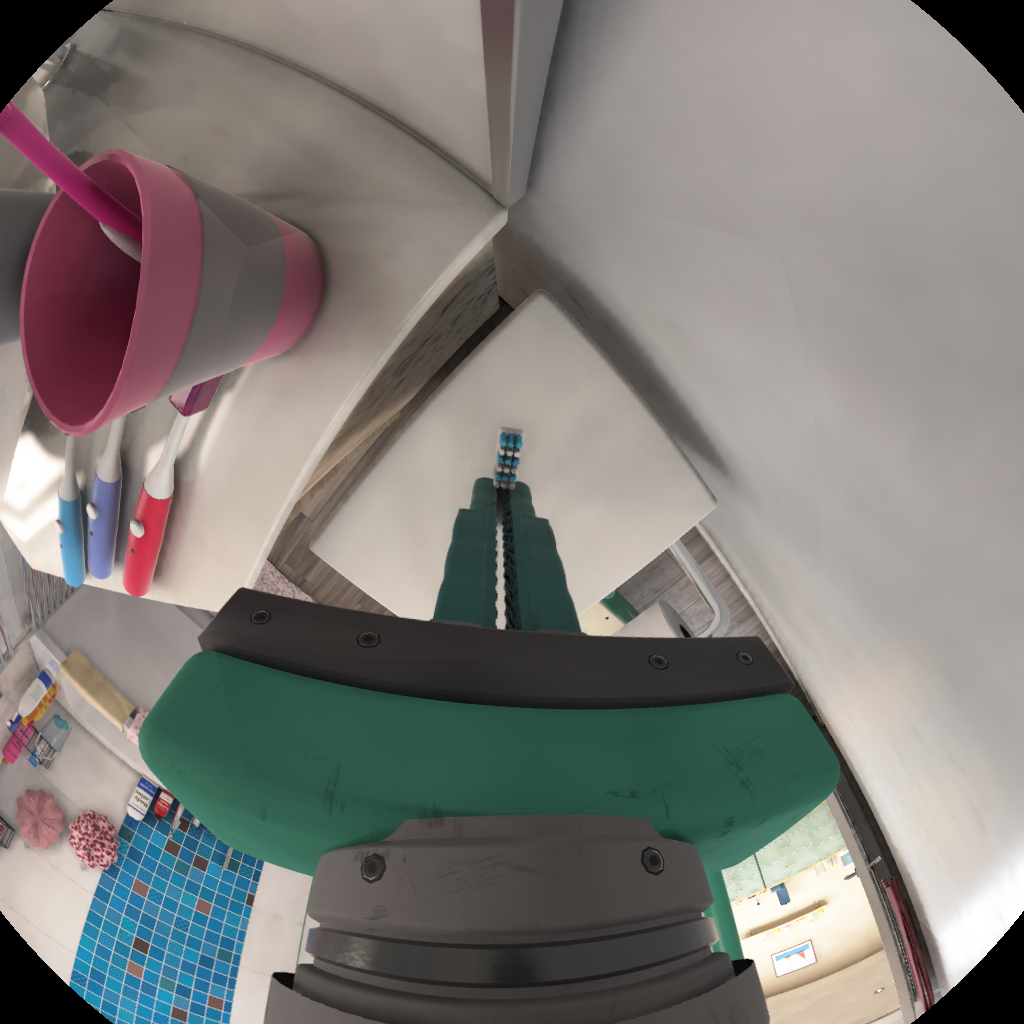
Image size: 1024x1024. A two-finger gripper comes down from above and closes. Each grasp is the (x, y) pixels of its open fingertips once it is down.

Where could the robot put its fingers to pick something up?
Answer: [[136, 495], [183, 538]]

